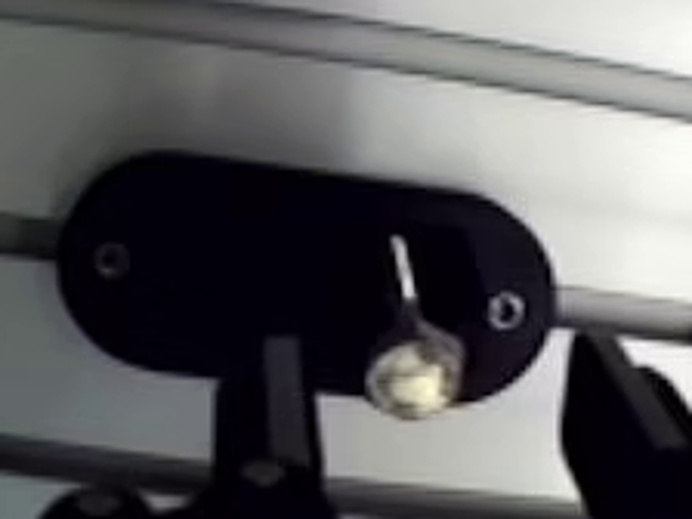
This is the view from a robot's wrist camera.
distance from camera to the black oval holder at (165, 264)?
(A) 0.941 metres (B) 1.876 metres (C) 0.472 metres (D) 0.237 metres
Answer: D
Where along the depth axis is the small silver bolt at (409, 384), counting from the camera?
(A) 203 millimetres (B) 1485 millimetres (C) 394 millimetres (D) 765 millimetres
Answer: A
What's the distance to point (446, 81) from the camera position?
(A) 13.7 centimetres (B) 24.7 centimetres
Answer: B
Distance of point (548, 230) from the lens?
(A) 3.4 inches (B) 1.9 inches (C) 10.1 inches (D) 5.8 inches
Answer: C
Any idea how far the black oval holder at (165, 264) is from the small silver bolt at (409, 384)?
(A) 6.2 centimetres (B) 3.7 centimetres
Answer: A
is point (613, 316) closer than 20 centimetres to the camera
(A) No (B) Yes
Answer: A
